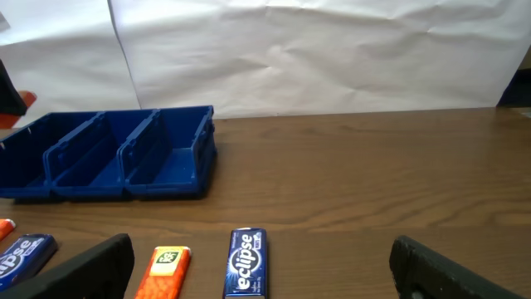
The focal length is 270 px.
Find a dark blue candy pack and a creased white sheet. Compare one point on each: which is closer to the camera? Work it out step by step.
Dark blue candy pack: at (246, 276), depth ≈ 24.4 cm
Creased white sheet: at (275, 57), depth ≈ 53.5 cm
Compare the depths: 24.4 < 53.5
Closer: dark blue candy pack
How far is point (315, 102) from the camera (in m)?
0.586
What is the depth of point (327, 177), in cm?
41.1
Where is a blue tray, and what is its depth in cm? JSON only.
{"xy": [133, 152], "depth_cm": 36.6}
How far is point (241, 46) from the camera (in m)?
0.524
